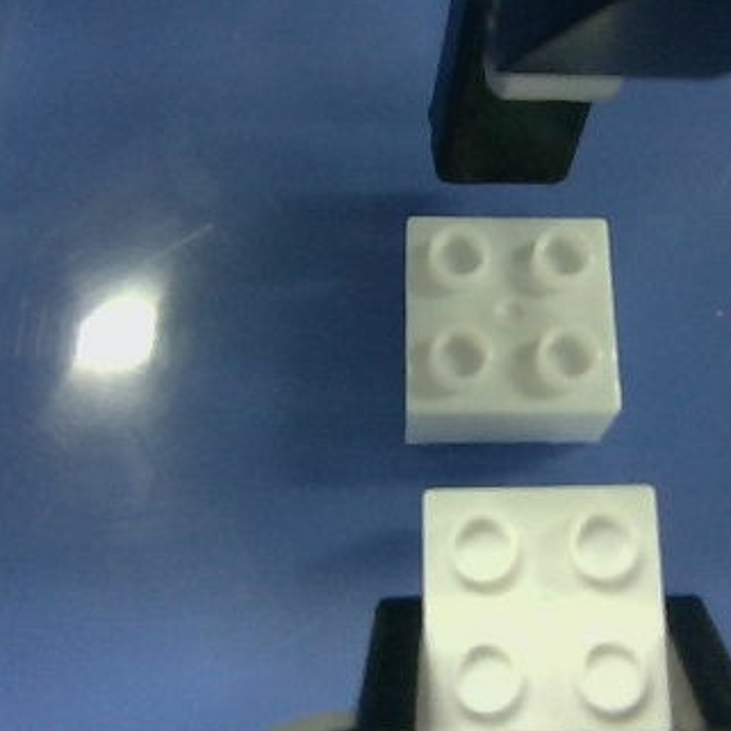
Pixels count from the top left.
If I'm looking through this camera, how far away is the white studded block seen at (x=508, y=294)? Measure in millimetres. 161 mm.
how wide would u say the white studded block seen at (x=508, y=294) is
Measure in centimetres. 3.1 cm.
